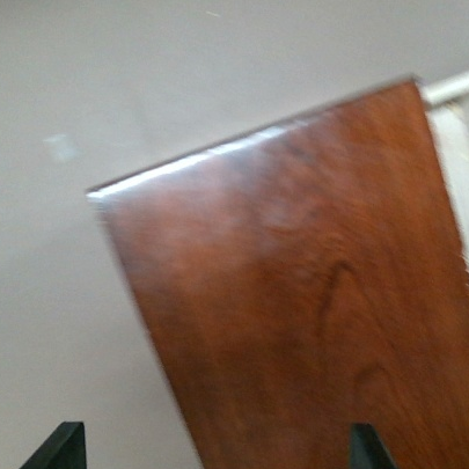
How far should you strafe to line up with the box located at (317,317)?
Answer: Right: 0.066 m
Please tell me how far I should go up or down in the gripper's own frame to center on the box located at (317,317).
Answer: Up: 0.004 m
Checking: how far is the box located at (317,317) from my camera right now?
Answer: Around 0.349 m
